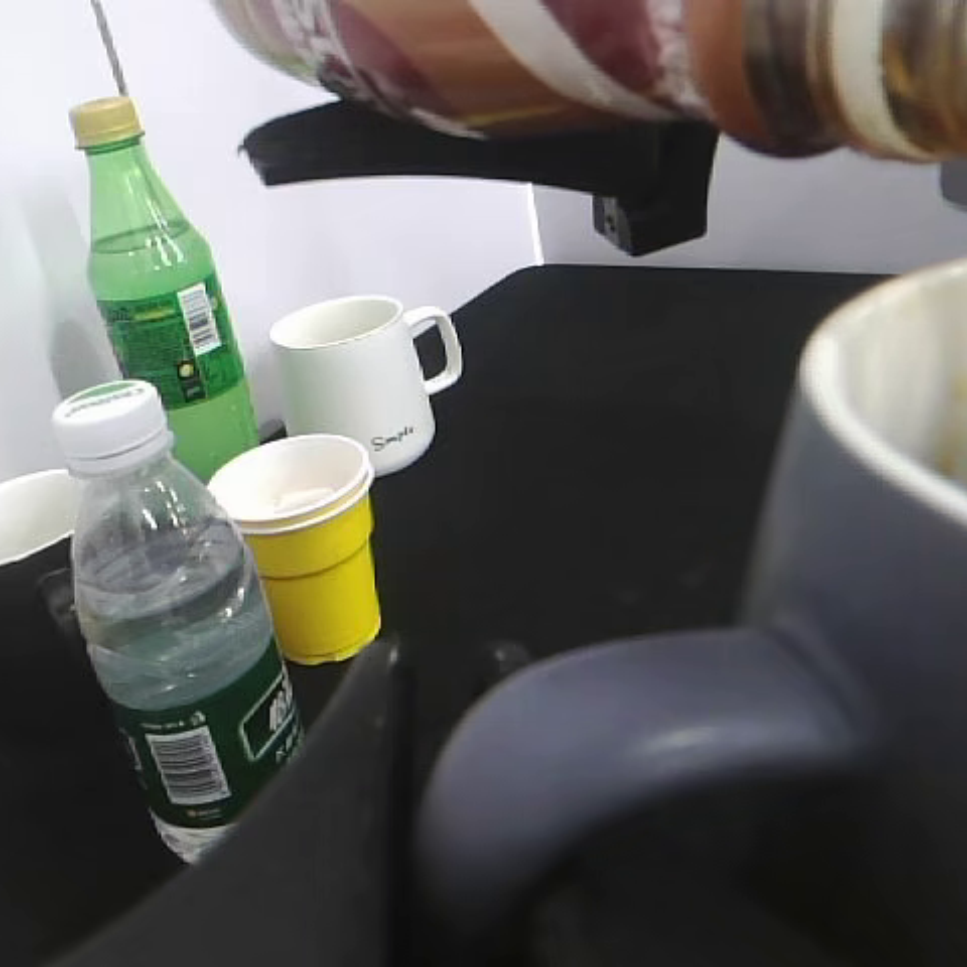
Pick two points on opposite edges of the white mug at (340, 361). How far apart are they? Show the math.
True size ≈ 10.5 cm
Endpoints: (273, 332), (428, 400)
Size in the image = √((428 − 273)² + (400 − 332)²) = 169 px
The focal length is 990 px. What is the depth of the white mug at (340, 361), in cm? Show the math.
Distance = focal length × true size / size in the image = 990 × 10.5 / 169 = 61.5 cm
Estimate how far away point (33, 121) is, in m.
0.520
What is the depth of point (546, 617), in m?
0.439
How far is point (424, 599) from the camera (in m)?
0.469
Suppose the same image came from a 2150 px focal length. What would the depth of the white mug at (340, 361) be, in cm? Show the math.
Distance = focal length × true size / size in the image = 2150 × 10.5 / 169 = 133.6 cm
